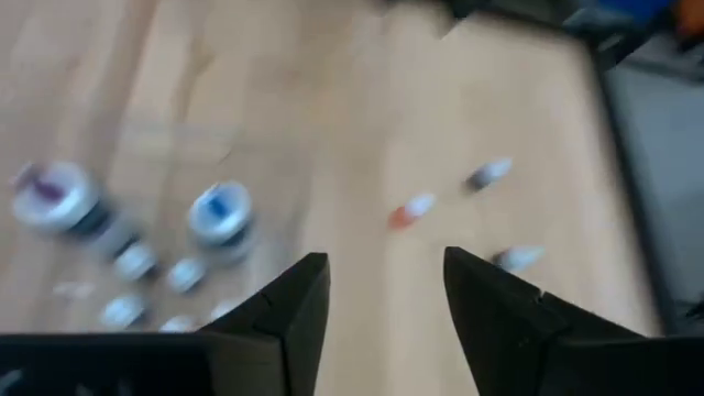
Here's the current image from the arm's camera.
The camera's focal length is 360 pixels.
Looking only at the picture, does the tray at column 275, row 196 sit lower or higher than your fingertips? higher
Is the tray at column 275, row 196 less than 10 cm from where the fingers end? no
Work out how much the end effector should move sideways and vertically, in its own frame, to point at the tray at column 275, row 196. left 7.7 cm, then down 4.8 cm
